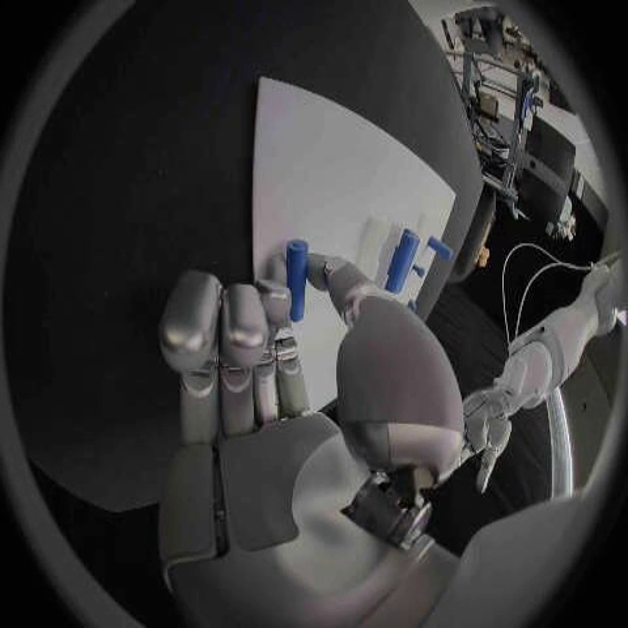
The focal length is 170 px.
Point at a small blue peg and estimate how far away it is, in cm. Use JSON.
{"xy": [297, 280], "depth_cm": 12.1}
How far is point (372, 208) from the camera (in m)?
0.145
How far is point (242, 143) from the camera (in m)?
0.076
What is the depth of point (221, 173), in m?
0.078
